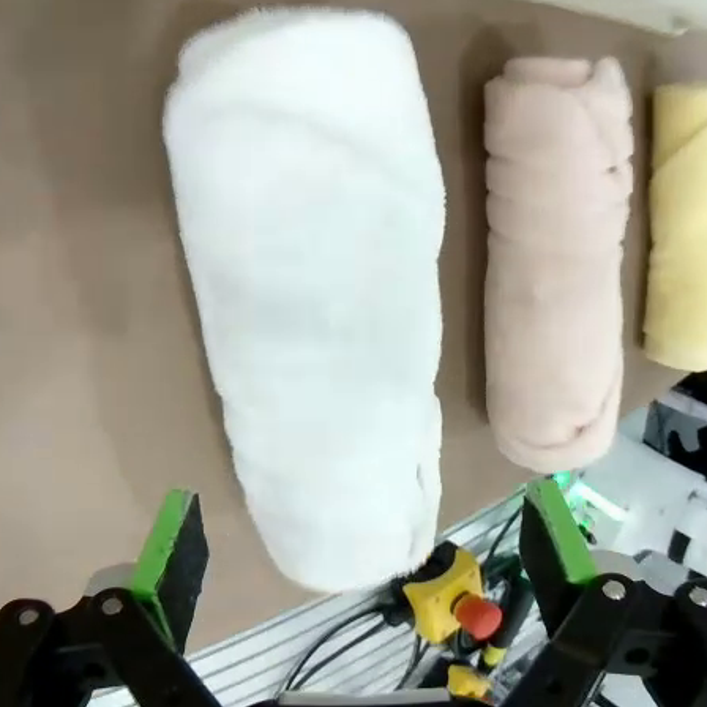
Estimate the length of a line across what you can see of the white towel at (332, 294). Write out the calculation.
True size ≈ 7.8 cm
Edges: (200, 318), (436, 277)
Size in the image = √((436 − 200)² + (318 − 277)²) = 240 px
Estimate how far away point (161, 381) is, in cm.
21.9
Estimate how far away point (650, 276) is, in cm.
39.2
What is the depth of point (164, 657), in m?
0.078
